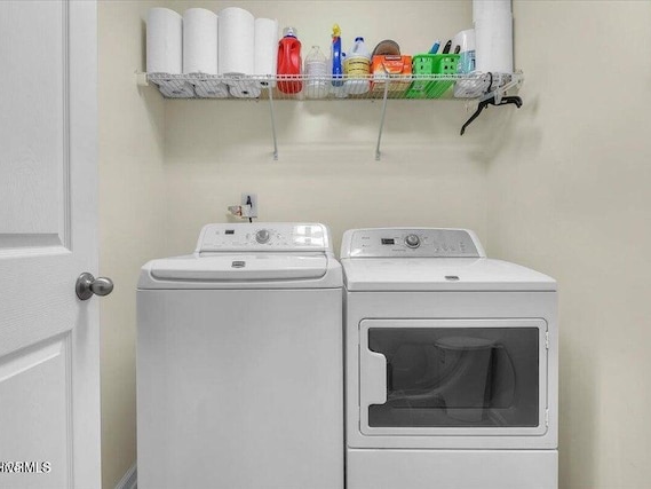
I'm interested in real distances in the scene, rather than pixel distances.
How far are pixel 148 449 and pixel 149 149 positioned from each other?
135 centimetres

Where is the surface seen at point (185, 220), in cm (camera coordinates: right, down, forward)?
(-77, -13, 228)

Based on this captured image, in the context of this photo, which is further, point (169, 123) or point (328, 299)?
point (169, 123)

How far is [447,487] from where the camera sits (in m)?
1.40

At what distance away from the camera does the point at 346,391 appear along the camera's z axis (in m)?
1.44

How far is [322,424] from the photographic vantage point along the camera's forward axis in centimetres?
141

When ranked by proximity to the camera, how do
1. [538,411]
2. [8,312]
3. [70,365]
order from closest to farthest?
[8,312] → [70,365] → [538,411]

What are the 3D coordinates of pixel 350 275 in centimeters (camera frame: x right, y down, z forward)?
(9, 11, 149)

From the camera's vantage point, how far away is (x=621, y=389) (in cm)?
136

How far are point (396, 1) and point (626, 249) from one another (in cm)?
173

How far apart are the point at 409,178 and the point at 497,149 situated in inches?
18.4

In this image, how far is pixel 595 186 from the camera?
1.47 metres

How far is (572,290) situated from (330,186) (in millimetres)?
1245

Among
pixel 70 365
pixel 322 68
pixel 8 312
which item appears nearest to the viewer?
pixel 8 312

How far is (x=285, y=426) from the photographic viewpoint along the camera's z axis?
1.41 m

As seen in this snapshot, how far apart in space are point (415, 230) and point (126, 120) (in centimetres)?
139

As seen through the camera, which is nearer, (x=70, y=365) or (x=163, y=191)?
(x=70, y=365)

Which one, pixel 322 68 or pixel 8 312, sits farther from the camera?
pixel 322 68

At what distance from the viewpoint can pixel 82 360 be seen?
0.96 meters

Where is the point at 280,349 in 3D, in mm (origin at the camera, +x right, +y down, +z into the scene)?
(-152, 357, 1405)

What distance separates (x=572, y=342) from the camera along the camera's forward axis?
162 cm

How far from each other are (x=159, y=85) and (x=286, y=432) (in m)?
1.70

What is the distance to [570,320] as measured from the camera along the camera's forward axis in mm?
1632
